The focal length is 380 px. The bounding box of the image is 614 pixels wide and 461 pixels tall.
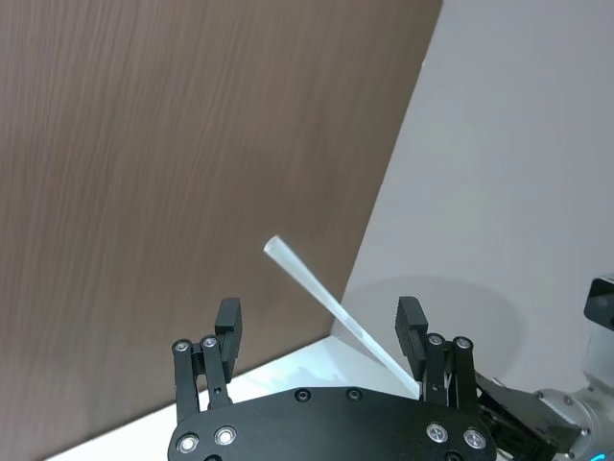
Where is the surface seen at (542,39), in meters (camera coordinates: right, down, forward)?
(0.376, -0.305, 0.594)

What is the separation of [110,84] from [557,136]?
628 millimetres

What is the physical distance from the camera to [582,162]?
0.576 m

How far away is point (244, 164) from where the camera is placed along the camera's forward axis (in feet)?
1.479

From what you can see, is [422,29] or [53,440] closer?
[53,440]

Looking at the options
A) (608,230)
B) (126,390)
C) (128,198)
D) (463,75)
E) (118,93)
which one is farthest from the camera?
(463,75)

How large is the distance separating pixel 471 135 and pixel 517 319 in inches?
12.86

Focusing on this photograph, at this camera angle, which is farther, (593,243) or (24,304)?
(593,243)

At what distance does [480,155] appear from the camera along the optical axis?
0.658 m

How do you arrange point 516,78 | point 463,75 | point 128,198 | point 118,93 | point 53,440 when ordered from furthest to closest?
point 463,75
point 516,78
point 53,440
point 128,198
point 118,93

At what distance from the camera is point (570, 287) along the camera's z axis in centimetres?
59.6

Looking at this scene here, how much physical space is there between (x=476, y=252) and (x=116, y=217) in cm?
57.9

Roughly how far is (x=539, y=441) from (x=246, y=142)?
0.384 metres

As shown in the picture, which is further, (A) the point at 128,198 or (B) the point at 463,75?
(B) the point at 463,75

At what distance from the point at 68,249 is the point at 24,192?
2.46 inches

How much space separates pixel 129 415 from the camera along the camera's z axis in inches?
18.05

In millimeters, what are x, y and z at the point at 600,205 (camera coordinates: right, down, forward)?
(447, -41, 568)

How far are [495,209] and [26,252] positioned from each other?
655 mm

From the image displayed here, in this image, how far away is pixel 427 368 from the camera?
0.146m

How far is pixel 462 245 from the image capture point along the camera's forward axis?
0.682 metres

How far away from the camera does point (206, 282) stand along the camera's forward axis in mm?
480

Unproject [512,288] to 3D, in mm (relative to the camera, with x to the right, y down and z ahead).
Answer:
(353, 96, 641)

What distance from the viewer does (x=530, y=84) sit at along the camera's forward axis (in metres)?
0.608
